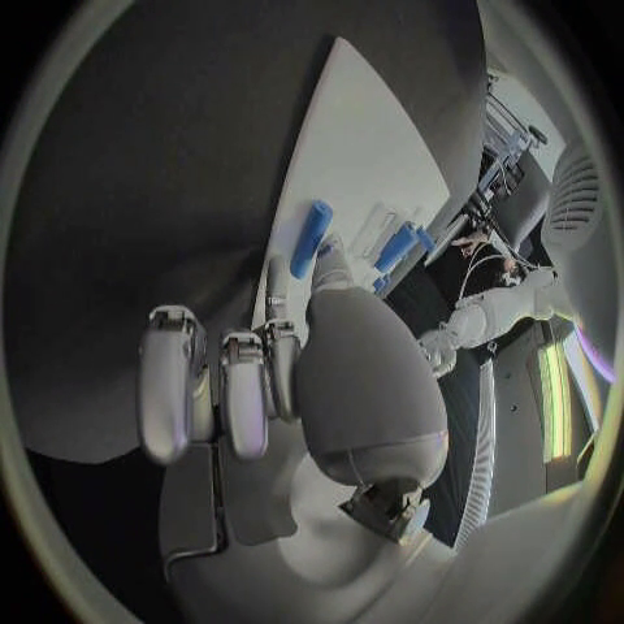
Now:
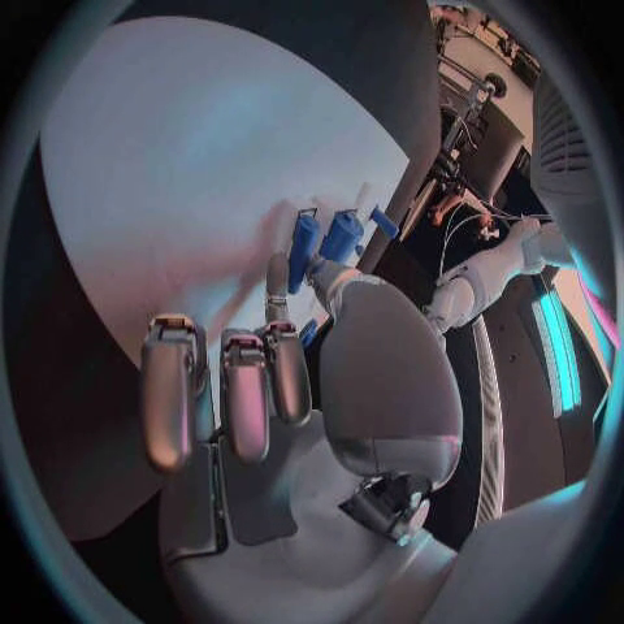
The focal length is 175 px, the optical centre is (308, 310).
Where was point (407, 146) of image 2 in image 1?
[451, 184]
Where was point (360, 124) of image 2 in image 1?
[428, 166]
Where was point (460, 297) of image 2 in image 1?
[474, 321]
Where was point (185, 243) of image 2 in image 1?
[335, 203]
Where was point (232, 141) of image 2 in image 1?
[376, 159]
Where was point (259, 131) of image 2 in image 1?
[386, 159]
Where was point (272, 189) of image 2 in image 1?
[378, 193]
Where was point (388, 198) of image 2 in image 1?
[428, 221]
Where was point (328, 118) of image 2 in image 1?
[414, 161]
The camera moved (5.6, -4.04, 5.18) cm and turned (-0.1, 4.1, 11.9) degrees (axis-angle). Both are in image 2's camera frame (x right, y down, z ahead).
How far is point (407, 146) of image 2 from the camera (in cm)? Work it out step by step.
Same point in image 1: (451, 184)
Lens distortion: too large to triangulate
Depth by eye: about 19.5 cm
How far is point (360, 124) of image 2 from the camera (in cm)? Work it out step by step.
Same point in image 1: (428, 166)
Lens distortion: too large to triangulate
Depth by eye: about 10.4 cm
